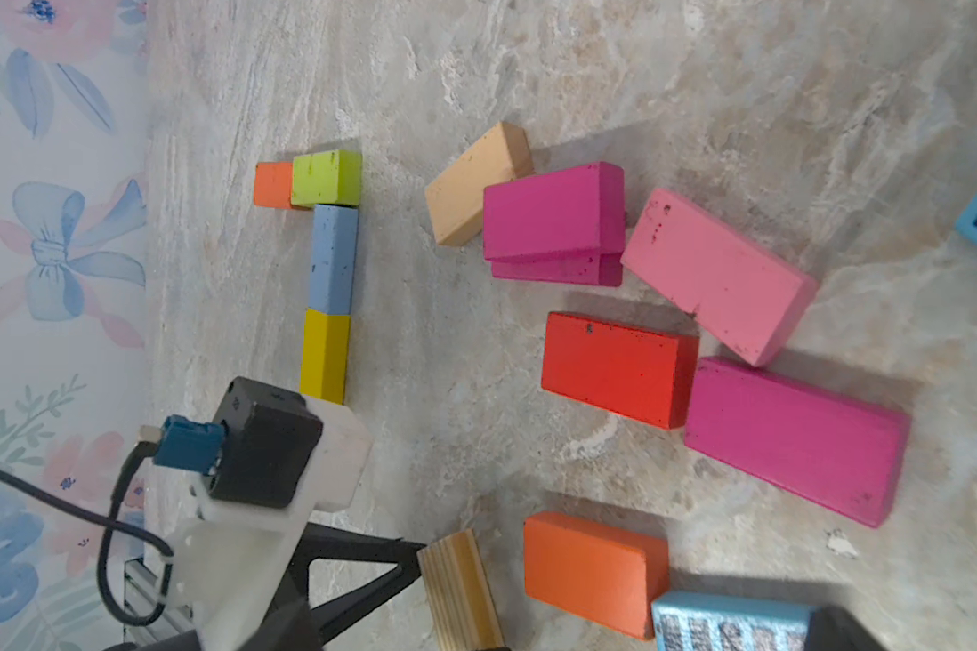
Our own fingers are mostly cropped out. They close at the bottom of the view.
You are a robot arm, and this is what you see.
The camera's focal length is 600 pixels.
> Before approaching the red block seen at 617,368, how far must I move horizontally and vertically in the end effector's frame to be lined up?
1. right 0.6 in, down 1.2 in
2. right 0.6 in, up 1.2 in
1
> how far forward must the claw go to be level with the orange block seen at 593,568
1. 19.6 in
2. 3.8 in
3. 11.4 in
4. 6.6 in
2
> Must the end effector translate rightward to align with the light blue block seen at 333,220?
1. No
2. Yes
1
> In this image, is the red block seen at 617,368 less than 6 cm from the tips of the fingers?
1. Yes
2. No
2
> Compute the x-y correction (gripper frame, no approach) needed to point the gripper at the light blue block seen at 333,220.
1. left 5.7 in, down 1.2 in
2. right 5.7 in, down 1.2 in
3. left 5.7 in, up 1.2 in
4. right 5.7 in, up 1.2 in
1
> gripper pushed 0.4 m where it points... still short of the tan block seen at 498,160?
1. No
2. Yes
1
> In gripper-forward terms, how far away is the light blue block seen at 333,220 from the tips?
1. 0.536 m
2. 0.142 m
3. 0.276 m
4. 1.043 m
3
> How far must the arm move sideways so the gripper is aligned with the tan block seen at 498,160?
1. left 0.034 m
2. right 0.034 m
1
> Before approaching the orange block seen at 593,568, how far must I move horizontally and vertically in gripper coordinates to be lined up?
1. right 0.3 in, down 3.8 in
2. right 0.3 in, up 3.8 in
1
